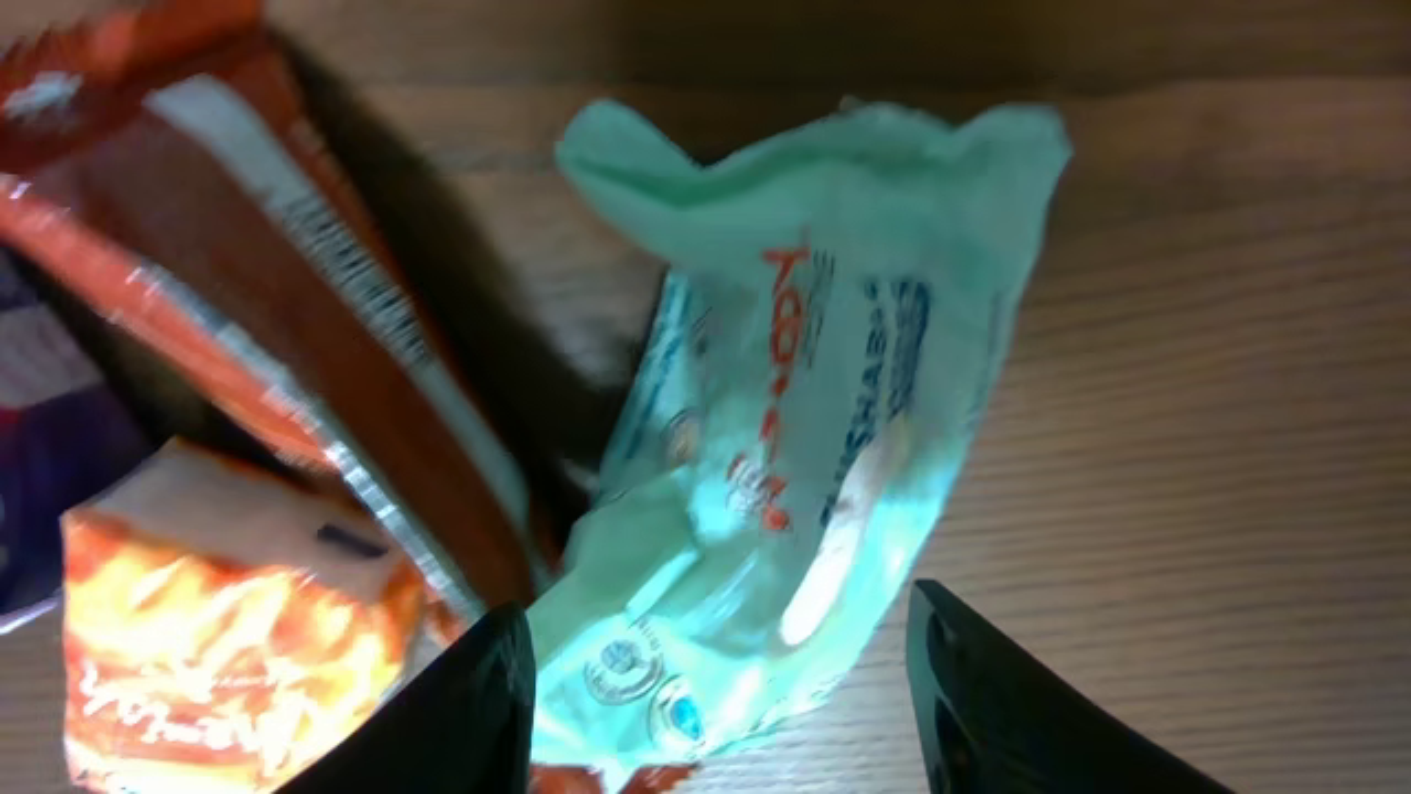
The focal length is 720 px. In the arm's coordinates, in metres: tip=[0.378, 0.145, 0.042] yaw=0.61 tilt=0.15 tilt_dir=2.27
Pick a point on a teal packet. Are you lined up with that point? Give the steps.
Teal packet: pixel (845, 241)
Going straight down, the gripper lands at: (699, 612)
Offset right in the image ≈ 0.021 m
Offset up in the image ≈ 0.053 m
Image right, in the arm's axes = (cos(yaw), sin(yaw)) = (cos(0.61), sin(0.61)) = (0.820, 0.573)
Image up, in the arm's axes = (-sin(yaw), cos(yaw)) = (-0.573, 0.820)
Move = offset right × image right + offset up × image up = 0.021 × (0.820, 0.573) + 0.053 × (-0.573, 0.820) = (-0.013, 0.055) m
New position = tip + move = (0.378, 0.145) + (-0.013, 0.055) = (0.365, 0.200) m
Length of the move = √((-0.013)² + 0.055²) = 0.057 m
Lined up (within 0.02 m)? 0.057 ≥ 0.02, so no
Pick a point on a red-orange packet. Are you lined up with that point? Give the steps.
Red-orange packet: pixel (179, 201)
Going straight down, the gripper lands at: (699, 612)
Offset right in the image ≈ -0.071 m
Offset up in the image ≈ 0.058 m
Image right, in the arm's axes = (cos(yaw), sin(yaw)) = (cos(0.61), sin(0.61)) = (0.820, 0.573)
Image up, in the arm's axes = (-sin(yaw), cos(yaw)) = (-0.573, 0.820)
Move = offset right × image right + offset up × image up = -0.071 × (0.820, 0.573) + 0.058 × (-0.573, 0.820) = (-0.091, 0.007) m
New position = tip + move = (0.378, 0.145) + (-0.091, 0.007) = (0.287, 0.152) m
Length of the move = √((-0.091)² + 0.007²) = 0.091 m
Lined up (within 0.02 m)? 0.091 ≥ 0.02, so no
